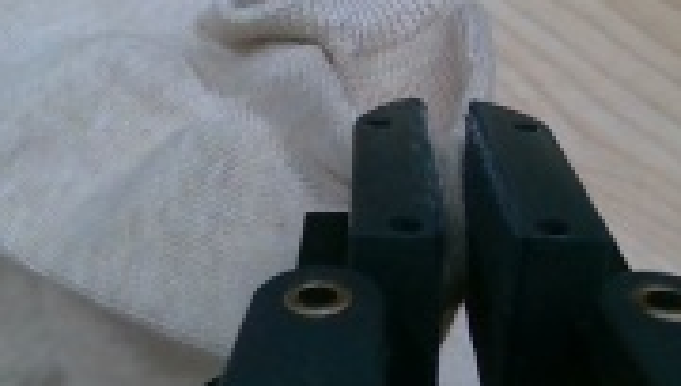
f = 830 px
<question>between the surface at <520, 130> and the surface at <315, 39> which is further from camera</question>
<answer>The surface at <315, 39></answer>
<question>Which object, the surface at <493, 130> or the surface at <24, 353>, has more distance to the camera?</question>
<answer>The surface at <24, 353></answer>
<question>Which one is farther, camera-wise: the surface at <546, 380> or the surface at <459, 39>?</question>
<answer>The surface at <459, 39></answer>
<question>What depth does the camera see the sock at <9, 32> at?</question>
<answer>5.8 inches</answer>
